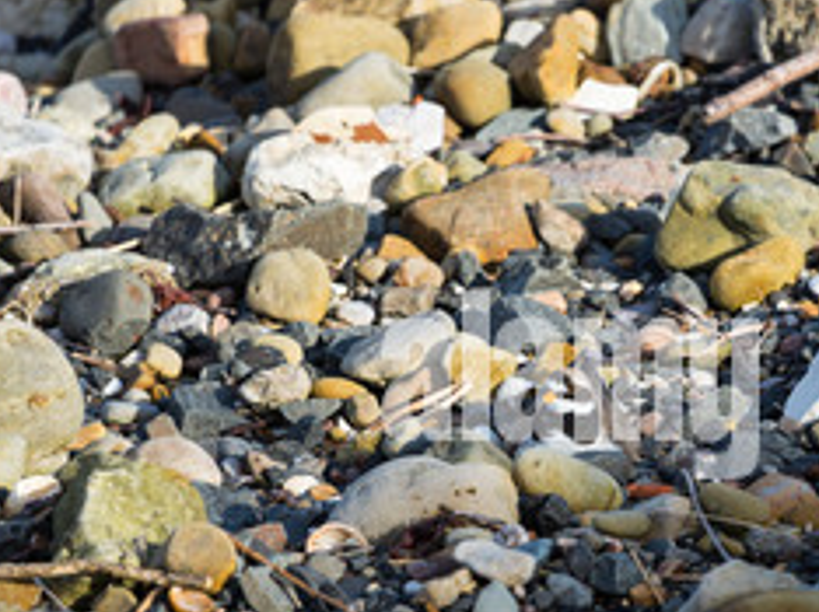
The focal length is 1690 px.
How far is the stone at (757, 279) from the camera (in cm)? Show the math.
Edge pixels: (709, 297), (806, 251)
Real size ~ 30.6 cm
Size in pixels = sqrt((806 - 709)**2 + (297 - 251)**2) = 107 px
Distance from the camera = focal length * real size / size in pixels = 1690 * 30.6 / 107 = 483.3 cm
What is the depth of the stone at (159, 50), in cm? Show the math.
Edge pixels: (110, 48), (209, 48)
Real size ~ 39.3 cm
Size in pixels = 209 - 110 = 99 px
Distance from the camera = focal length * real size / size in pixels = 1690 * 39.3 / 99 = 670.9 cm
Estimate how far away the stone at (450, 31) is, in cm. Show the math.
Edge pixels: (410, 50), (501, 11)
Real size ~ 37.0 cm
Size in pixels = sqrt((501 - 410)**2 + (50 - 11)**2) = 99 px
Distance from the camera = focal length * real size / size in pixels = 1690 * 37.0 / 99 = 631.6 cm
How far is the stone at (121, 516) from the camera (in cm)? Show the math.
Edge pixels: (52, 517), (210, 517)
Real size ~ 32.7 cm
Size in pixels = 210 - 52 = 158 px
Distance from the camera = focal length * real size / size in pixels = 1690 * 32.7 / 158 = 349.8 cm
